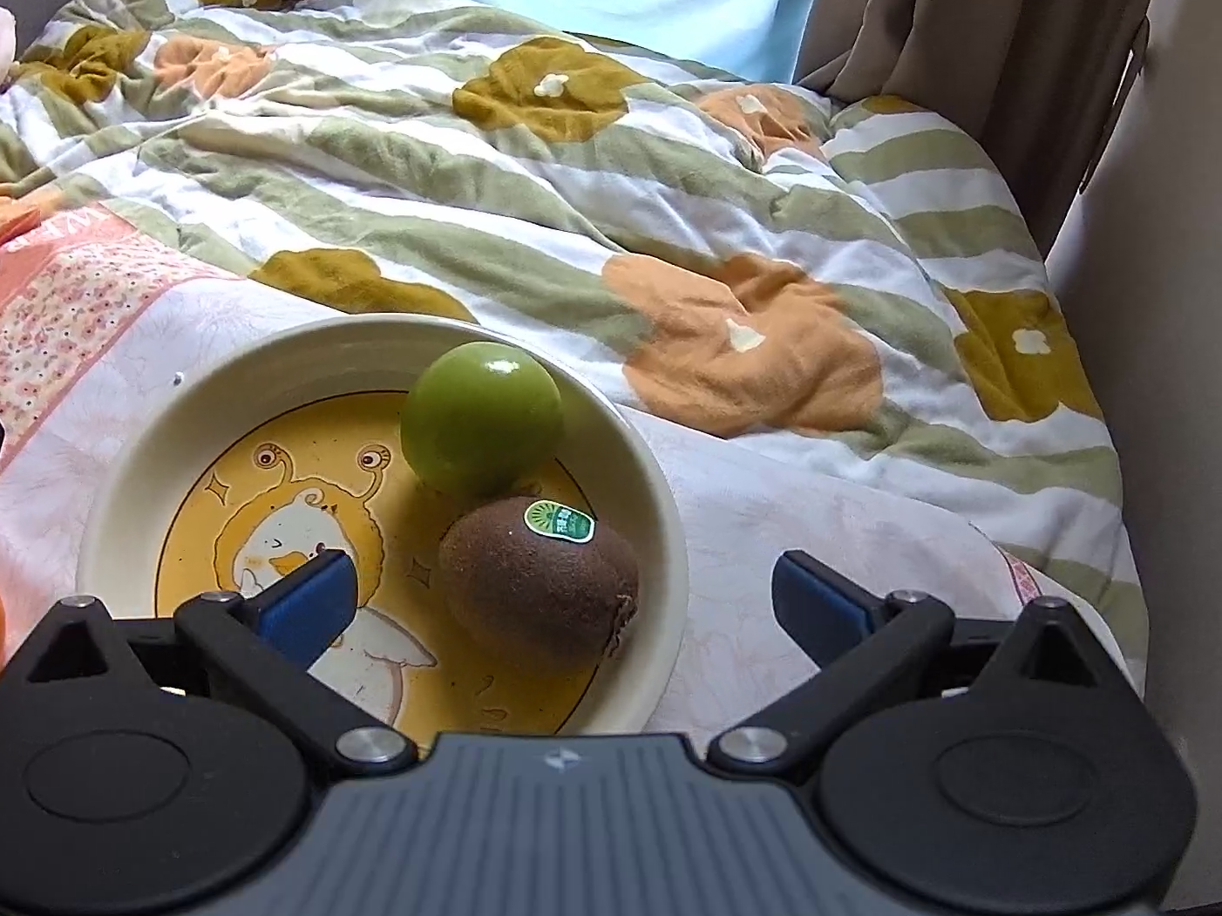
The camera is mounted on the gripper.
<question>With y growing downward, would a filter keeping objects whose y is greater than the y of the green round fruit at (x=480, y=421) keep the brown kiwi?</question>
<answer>yes</answer>
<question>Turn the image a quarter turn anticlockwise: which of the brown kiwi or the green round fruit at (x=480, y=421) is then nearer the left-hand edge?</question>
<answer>the green round fruit</answer>
